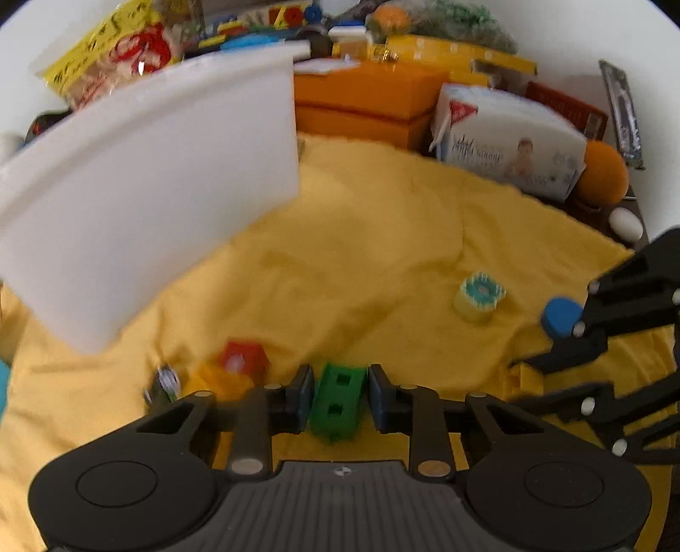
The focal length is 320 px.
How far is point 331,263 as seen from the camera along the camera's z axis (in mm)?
211

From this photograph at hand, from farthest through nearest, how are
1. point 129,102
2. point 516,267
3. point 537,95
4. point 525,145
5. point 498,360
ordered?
point 537,95
point 525,145
point 516,267
point 498,360
point 129,102

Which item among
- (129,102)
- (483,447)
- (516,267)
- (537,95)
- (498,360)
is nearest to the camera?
(483,447)

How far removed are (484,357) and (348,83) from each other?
30.5 centimetres

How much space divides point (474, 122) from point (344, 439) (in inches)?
10.89

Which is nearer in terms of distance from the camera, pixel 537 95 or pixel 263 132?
pixel 263 132

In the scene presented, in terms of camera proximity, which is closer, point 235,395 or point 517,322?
point 235,395

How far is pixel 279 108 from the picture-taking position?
0.646ft

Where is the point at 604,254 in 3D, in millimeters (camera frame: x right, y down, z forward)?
(236, -42, 206)

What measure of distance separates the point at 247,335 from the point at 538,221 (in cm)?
24.6

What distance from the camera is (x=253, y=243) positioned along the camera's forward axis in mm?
227

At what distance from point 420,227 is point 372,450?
16.0 centimetres

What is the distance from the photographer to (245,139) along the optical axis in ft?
0.623

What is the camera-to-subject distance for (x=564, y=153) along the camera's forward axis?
232 millimetres

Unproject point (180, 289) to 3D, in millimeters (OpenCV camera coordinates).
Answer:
(-109, -8, 198)

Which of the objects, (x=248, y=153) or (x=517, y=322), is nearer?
(x=517, y=322)

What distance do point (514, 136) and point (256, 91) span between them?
0.230 metres

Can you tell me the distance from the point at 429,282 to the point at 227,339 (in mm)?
128

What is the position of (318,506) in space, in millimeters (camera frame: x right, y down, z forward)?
(-4, 38, 50)

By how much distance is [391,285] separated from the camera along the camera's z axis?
194 millimetres

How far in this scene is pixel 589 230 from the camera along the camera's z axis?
0.221 m

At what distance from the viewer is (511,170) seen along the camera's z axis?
0.259 metres

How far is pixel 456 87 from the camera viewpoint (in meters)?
0.264
